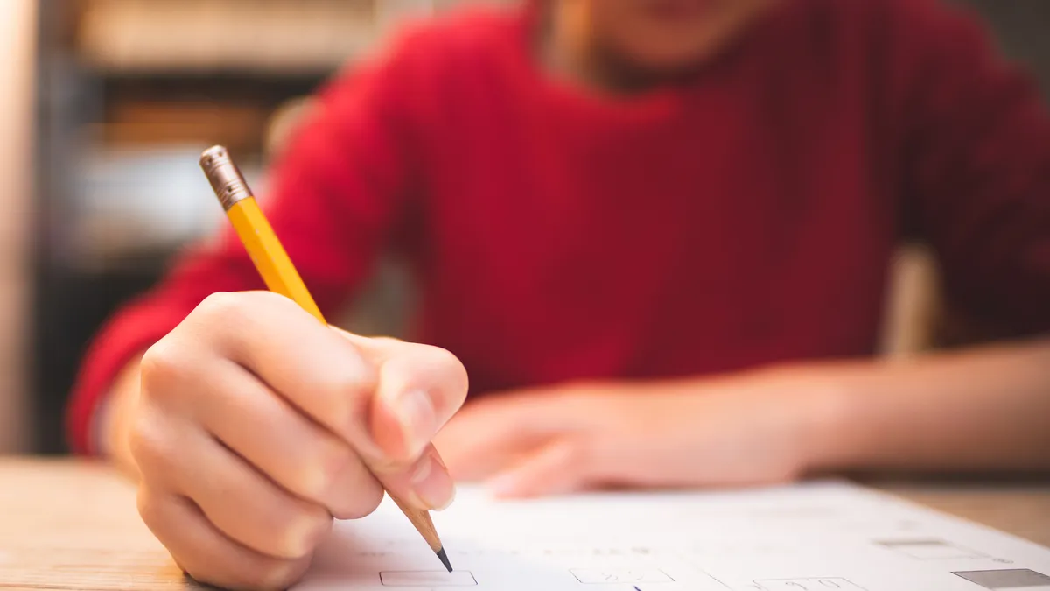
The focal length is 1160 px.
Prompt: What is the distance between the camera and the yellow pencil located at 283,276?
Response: Roughly 35.8 cm.

